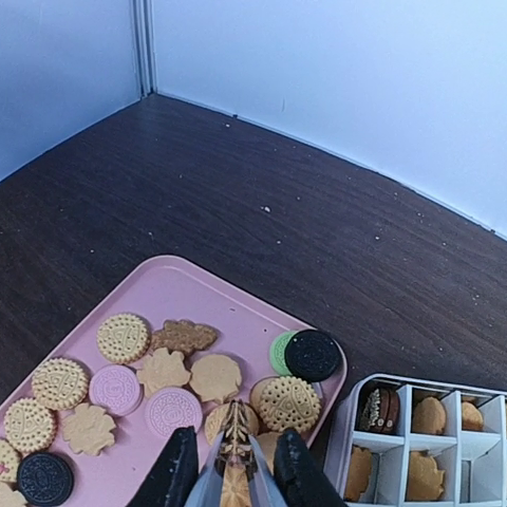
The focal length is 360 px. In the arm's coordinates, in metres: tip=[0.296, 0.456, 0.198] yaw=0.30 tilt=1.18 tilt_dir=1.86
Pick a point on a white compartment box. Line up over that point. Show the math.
White compartment box: pixel (493, 470)
Going straight down, the gripper lands at: (230, 495)
Error right in the picture: about 0.201 m
Error up in the picture: about -0.018 m, ignoring height (the point only appears above the landing spot because of the viewpoint)
Picture right, in the arm's axes = (cos(yaw), sin(yaw)) = (cos(0.30), sin(0.30)) = (0.955, 0.296)
Picture up, in the arm's axes = (-sin(yaw), cos(yaw)) = (-0.296, 0.955)
Move = error right * picture right + error up * picture up = 0.201 * (0.955, 0.296) + (-0.018) * (-0.296, 0.955) = (0.197, 0.042) m
Goal = tip + move = (0.296, 0.456) + (0.197, 0.042) = (0.493, 0.498) m
Distance to move = sqrt(0.197^2 + 0.042^2) = 0.201 m
Lined up before the move (within 0.02 m)? 0.201 >= 0.02, so no
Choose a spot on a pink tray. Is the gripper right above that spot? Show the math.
Pink tray: pixel (167, 287)
Going straight down, the gripper lands at: (230, 495)
Error right in the picture: about -0.059 m
Error up in the picture: about 0.189 m
Picture right, in the arm's axes = (cos(yaw), sin(yaw)) = (cos(0.30), sin(0.30)) = (0.955, 0.296)
Picture up, in the arm's axes = (-sin(yaw), cos(yaw)) = (-0.296, 0.955)
Move = error right * picture right + error up * picture up = -0.059 * (0.955, 0.296) + 0.189 * (-0.296, 0.955) = (-0.112, 0.163) m
Goal = tip + move = (0.296, 0.456) + (-0.112, 0.163) = (0.184, 0.619) m
Distance to move = sqrt((-0.112)^2 + 0.163^2) = 0.198 m
Lined up (within 0.02 m)? 0.198 >= 0.02, so no
